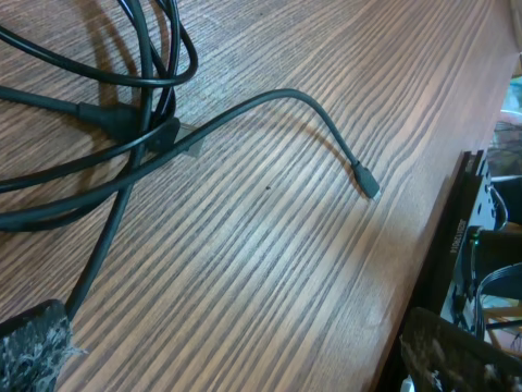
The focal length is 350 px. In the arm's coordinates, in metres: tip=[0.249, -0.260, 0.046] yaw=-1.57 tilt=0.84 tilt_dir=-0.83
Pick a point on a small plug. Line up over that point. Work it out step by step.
Small plug: at (364, 179)
Spot straight below the gripper: (138, 286)
Error right in the image ≈ 0.172 m
Error up in the image ≈ 0.060 m
Image right, in the arm's axes = (cos(yaw), sin(yaw)) = (cos(-1.57), sin(-1.57)) = (0.001, -1.000)
Image up, in the arm's axes = (-sin(yaw), cos(yaw)) = (1.000, 0.001)
Move = error right * image right + error up * image up = 0.172 * (0.001, -1.000) + 0.060 * (1.000, 0.001) = (0.060, -0.172) m
Target = tip + move = (0.249, -0.260) + (0.060, -0.172) = (0.309, -0.432) m
Length of the move = sqrt(0.060^2 + (-0.172)^2) = 0.182 m
Lined up before the move (within 0.02 m)? 0.182 >= 0.02, so no
